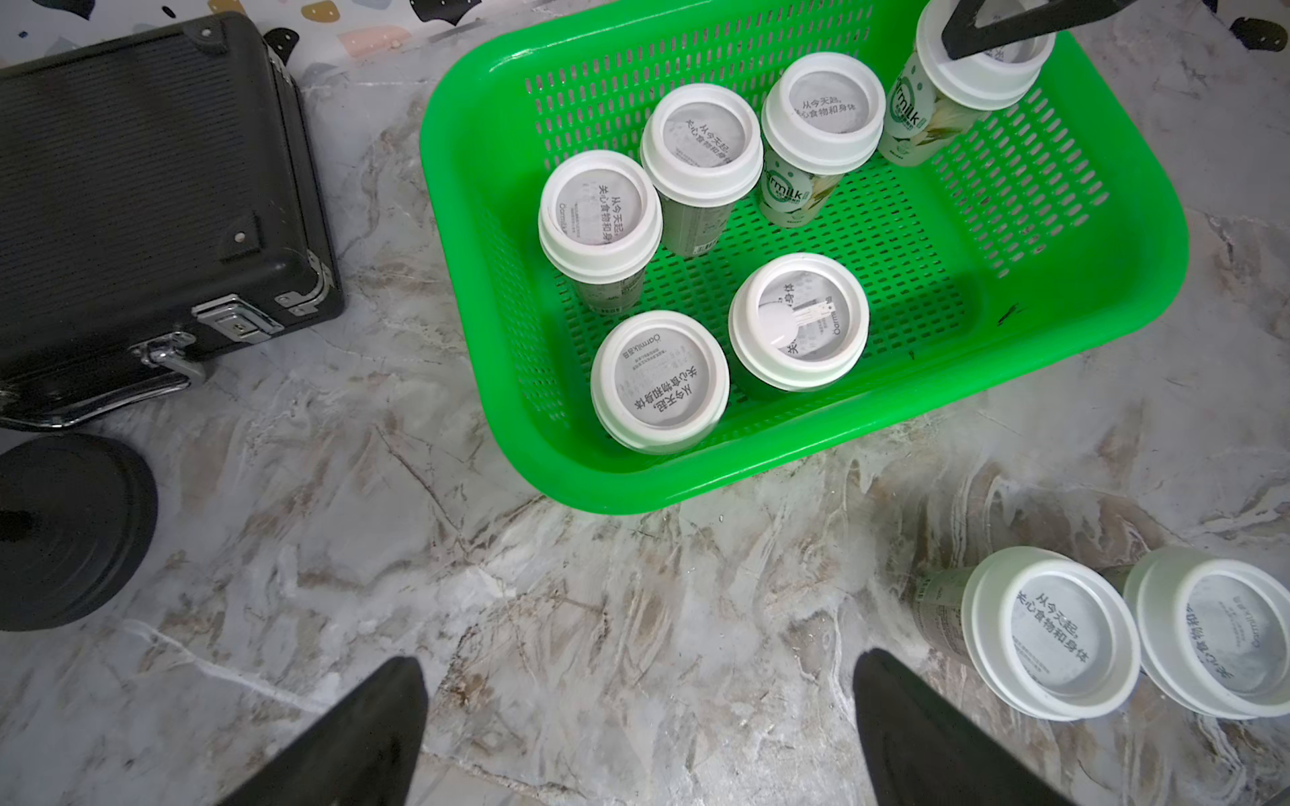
Is the yogurt cup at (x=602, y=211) less than 2 inches in width? nope
To reach the basket at (x=1014, y=250), which way would the yogurt cup need to slide across the image, right or left? right
What horizontal direction, left or right, takes the yogurt cup to the black case at (x=168, y=258) in this picture? left
